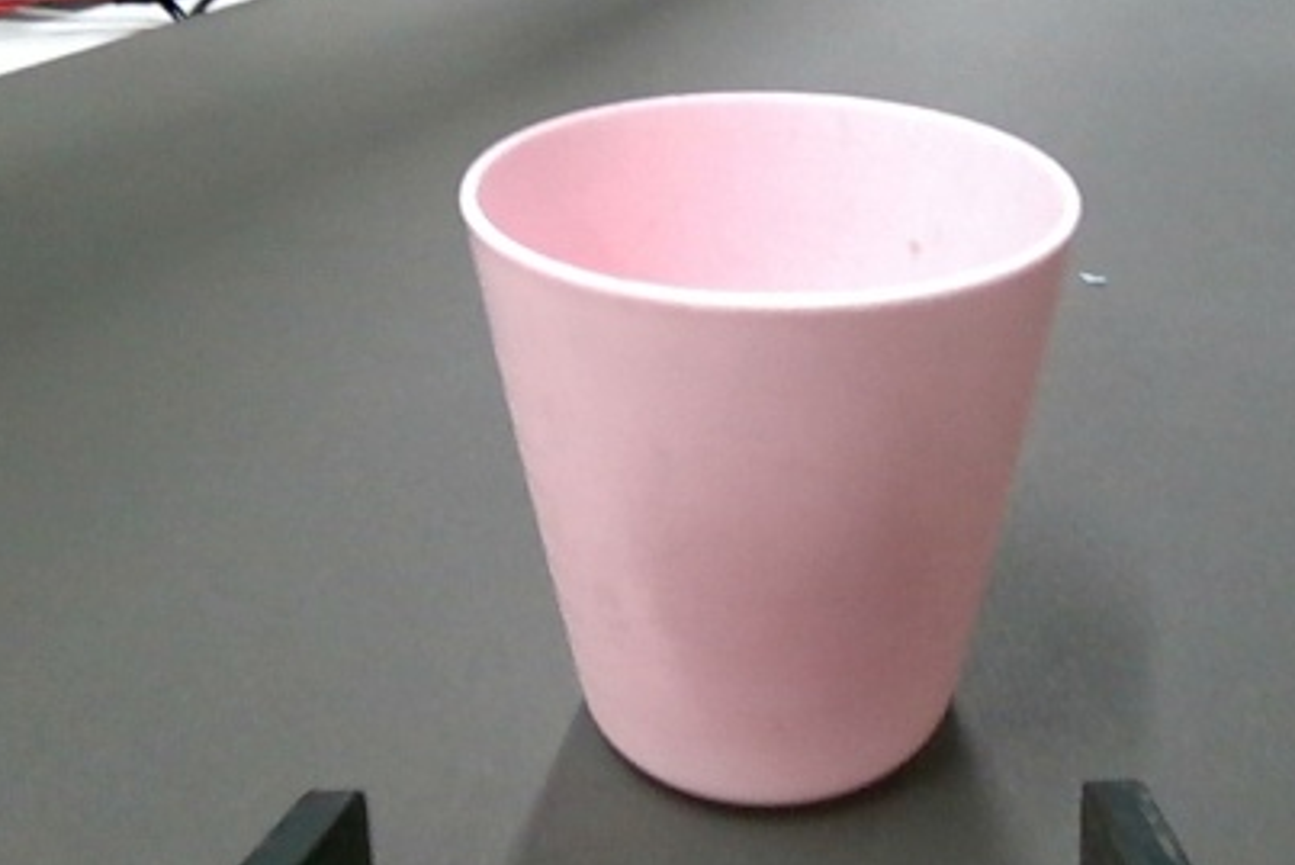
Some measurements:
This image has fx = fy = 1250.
Tell me the width of the pink cup in the real world. Report lengths in cm. Just the number. -> 6.4
Need depth of the pink cup from the camera. Report lengths in cm. Just the number. -> 12.2
What length does the pink cup have? Report lengths in cm. Just the number. -> 9.9
